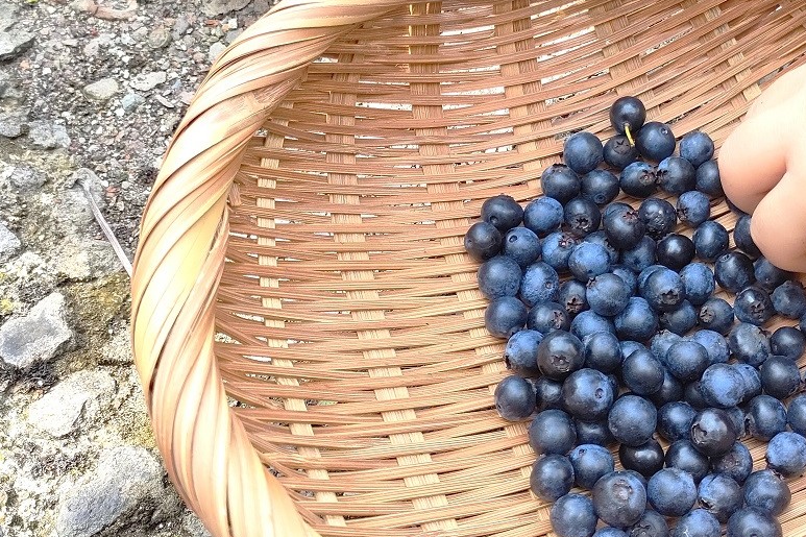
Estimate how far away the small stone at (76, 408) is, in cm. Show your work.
Edge pixels: (33, 427), (113, 378)
True span ≈ 2.6 cm
Span in pixels = √((113 − 33)² + (427 − 378)²) = 94 px
Focal length ≈ 950 px
Distance from the camera = focal length × true span ÷ span in pixels = 950 × 2.6 ÷ 94 = 26.3 cm
